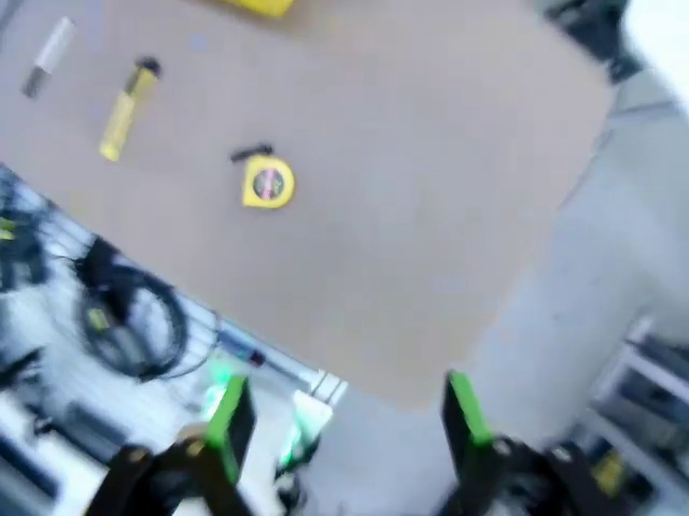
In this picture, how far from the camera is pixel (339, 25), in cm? Its depth is about 44.1 cm.
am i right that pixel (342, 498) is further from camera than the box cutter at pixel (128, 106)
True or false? true
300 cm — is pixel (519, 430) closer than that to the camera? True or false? true
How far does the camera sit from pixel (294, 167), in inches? 19.1 in from the camera.
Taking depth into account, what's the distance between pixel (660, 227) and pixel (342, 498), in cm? That's roughly 195.5 cm.
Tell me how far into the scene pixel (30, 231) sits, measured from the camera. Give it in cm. Its depth is about 89.8 cm.
